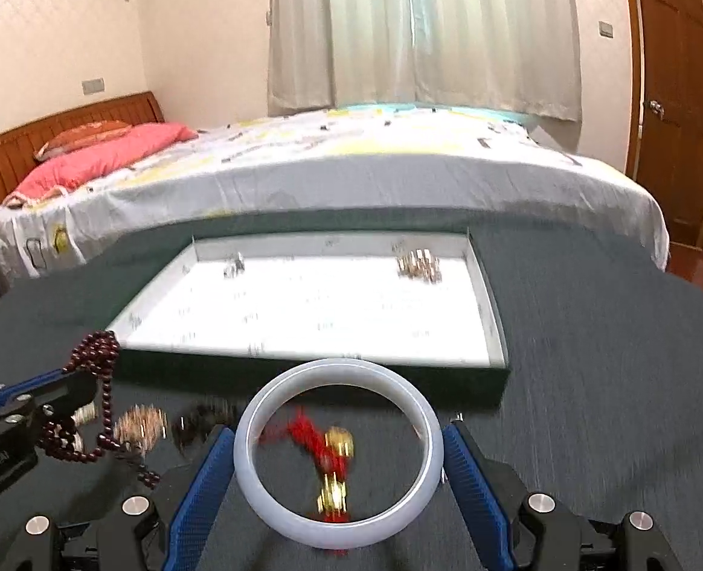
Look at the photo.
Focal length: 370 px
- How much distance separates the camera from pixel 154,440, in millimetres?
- Approximately 210 millimetres
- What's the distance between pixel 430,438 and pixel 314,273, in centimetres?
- Approximately 29.3 centimetres
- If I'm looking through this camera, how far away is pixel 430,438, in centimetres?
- Approximately 10.9 centimetres
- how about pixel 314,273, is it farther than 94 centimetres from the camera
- No
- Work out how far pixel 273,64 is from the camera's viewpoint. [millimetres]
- Approximately 1786 millimetres
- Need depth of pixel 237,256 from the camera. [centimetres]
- Approximately 42.2 centimetres
